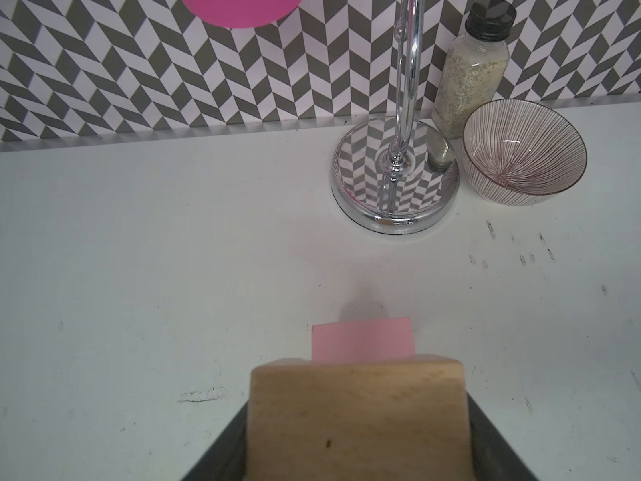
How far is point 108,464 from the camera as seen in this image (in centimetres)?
22.6

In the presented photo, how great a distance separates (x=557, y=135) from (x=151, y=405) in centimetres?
44.8

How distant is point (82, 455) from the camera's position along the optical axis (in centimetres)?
23.3

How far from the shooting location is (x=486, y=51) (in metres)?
0.248

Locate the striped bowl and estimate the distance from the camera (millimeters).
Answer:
[522, 153], 276 millimeters

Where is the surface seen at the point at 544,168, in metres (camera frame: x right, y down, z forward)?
(0.238, -0.072, 0.259)

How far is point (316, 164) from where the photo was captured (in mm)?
338

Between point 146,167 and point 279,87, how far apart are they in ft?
0.638

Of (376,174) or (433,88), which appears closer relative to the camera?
(376,174)

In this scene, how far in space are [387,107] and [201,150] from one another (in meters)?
0.256

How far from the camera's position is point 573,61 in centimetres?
32.1

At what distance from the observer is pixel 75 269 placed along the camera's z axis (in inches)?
12.44

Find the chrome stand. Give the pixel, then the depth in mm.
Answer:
(396, 178), 289 mm

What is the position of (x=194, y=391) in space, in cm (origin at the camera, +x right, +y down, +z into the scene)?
(-10.7, 12.3, 24.1)

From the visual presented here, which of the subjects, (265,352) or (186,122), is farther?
(186,122)

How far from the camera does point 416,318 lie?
0.777 ft

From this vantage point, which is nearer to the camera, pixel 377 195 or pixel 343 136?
pixel 377 195

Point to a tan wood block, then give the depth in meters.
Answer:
(358,412), 0.067 meters

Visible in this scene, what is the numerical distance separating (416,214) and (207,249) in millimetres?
226

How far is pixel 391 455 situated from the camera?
0.207 ft
